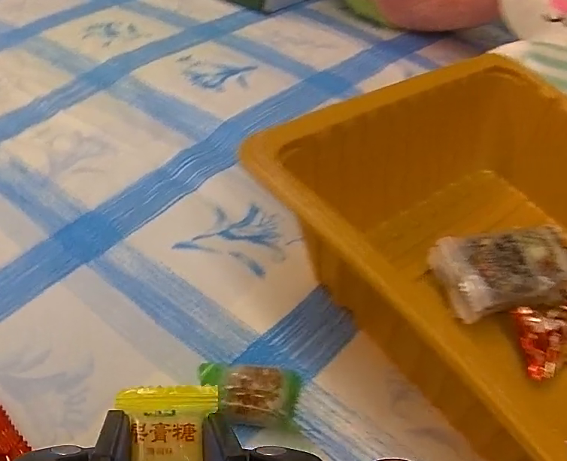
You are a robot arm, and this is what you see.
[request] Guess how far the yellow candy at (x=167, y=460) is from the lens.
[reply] 12.1 cm
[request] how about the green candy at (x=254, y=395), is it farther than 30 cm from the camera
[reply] no
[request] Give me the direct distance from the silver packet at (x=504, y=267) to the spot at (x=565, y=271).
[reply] 3.7 cm
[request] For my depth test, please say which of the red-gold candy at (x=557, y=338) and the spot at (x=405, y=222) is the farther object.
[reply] the spot at (x=405, y=222)
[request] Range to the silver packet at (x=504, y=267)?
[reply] 25.3 cm
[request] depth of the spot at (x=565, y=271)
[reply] 25.7 cm
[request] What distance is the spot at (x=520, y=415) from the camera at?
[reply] 15.2 cm
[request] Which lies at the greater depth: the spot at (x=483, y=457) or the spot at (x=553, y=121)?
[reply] the spot at (x=553, y=121)
